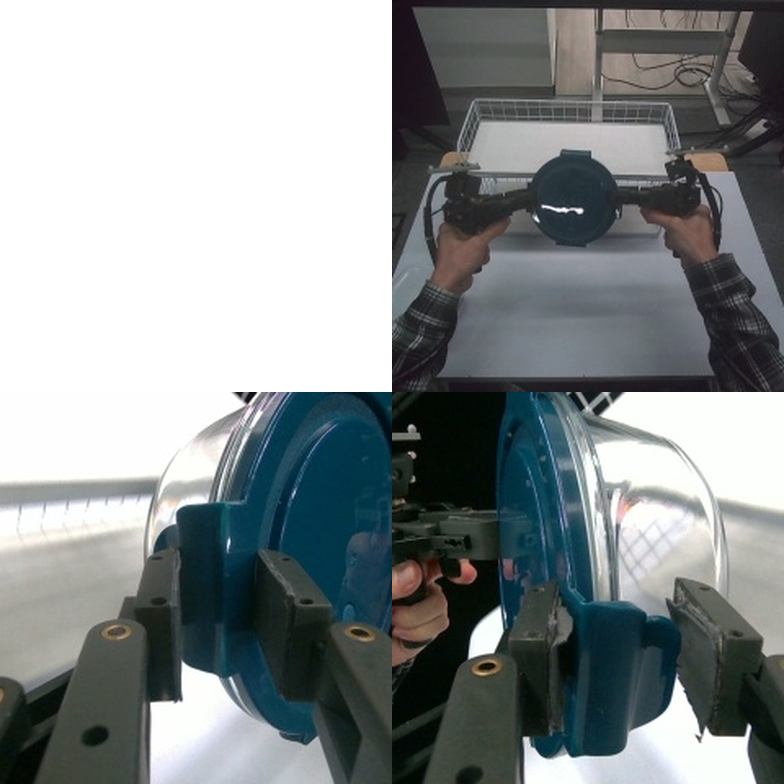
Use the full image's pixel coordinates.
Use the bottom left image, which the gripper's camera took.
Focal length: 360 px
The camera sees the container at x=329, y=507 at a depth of 14.6 centimeters.
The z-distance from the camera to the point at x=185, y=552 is 10.8 centimeters.
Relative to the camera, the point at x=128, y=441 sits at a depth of 54.0 centimeters.
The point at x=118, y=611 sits 35.4 centimeters from the camera.
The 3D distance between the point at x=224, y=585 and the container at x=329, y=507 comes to 7.1 centimeters.
